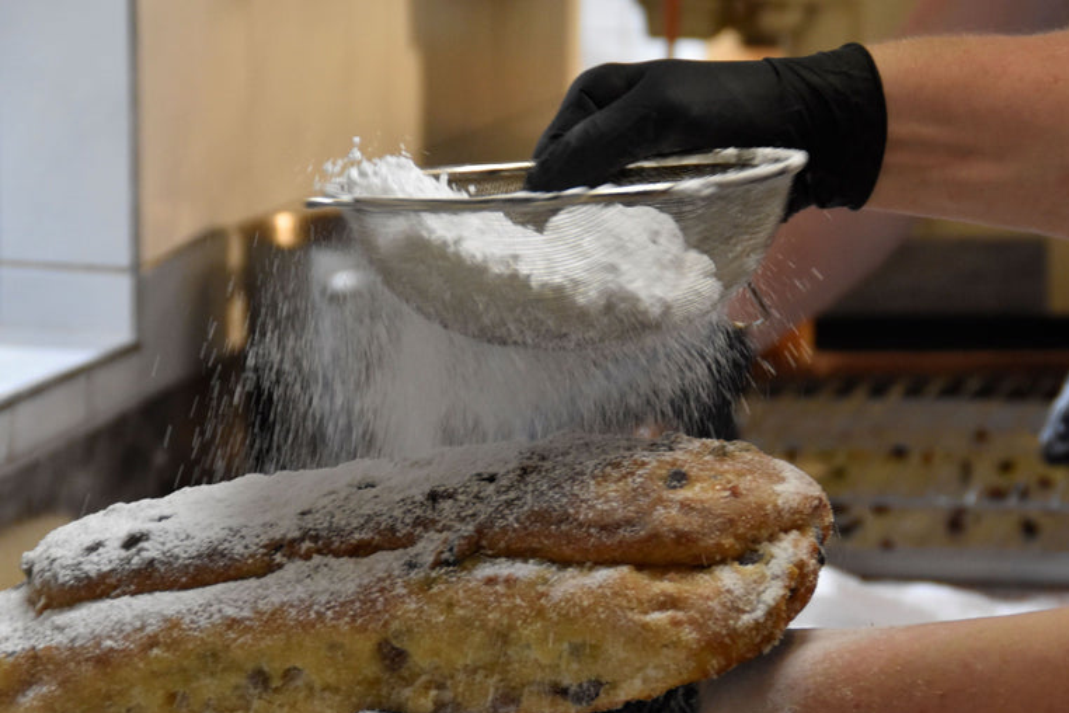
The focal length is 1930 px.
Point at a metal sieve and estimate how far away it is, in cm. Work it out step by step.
Location: (577, 246)
Endpoints: (375, 267), (779, 221)
Apparent size = sqrt((779 - 375)**2 + (267 - 221)**2) = 407 px
True size ~ 17.1 cm
Distance from the camera = focal length * true size / apparent size = 1930 * 17.1 / 407 = 81.1 cm
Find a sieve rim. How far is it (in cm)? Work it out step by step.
Location: (605, 192)
Endpoints: (306, 205), (803, 163)
Apparent size = sqrt((803 - 306)**2 + (205 - 163)**2) = 499 px
True size ~ 20.8 cm
Distance from the camera = focal length * true size / apparent size = 1930 * 20.8 / 499 = 80.4 cm
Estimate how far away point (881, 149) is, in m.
0.984
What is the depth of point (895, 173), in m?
1.001
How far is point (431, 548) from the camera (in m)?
0.809
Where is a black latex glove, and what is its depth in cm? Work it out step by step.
Location: (723, 120)
Endpoints: (549, 125), (883, 117)
Apparent size = sqrt((883 - 549)**2 + (125 - 117)**2) = 334 px
True size ~ 15.8 cm
Distance from the camera = focal length * true size / apparent size = 1930 * 15.8 / 334 = 91.3 cm
